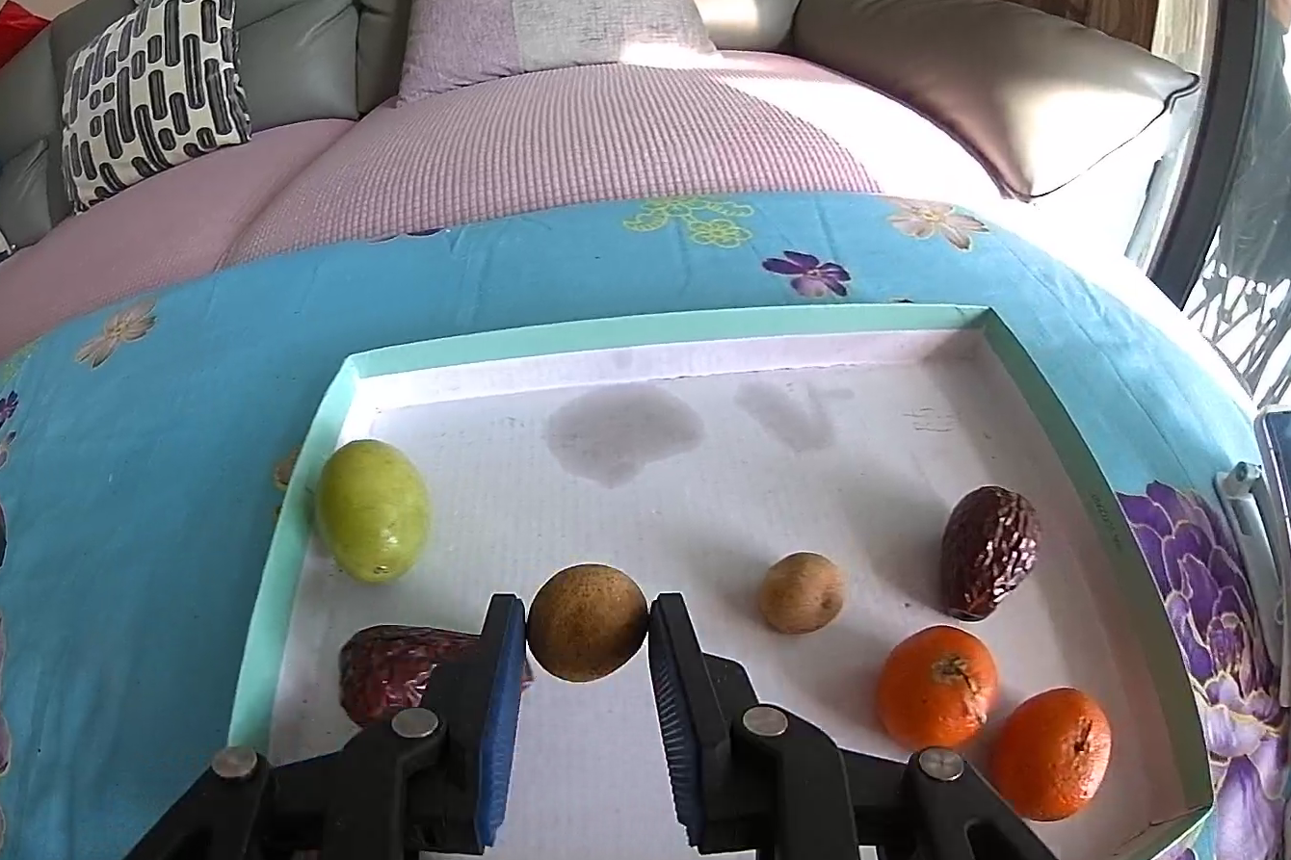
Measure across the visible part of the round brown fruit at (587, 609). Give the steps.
True span ≈ 2.5 cm
Edges: (587, 564), (587, 682)
Apparent span = 682 − 564 = 118 px
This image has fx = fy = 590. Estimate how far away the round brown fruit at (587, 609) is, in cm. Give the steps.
Distance from the camera = focal length × true span ÷ apparent span = 590 × 2.5 ÷ 118 = 12.5 cm
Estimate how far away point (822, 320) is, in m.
0.23
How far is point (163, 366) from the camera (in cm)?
31.4
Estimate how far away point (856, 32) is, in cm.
57.9
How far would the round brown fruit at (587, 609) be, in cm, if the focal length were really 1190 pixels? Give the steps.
Distance from the camera = focal length × true span ÷ apparent span = 1190 × 2.5 ÷ 118 = 25.2 cm
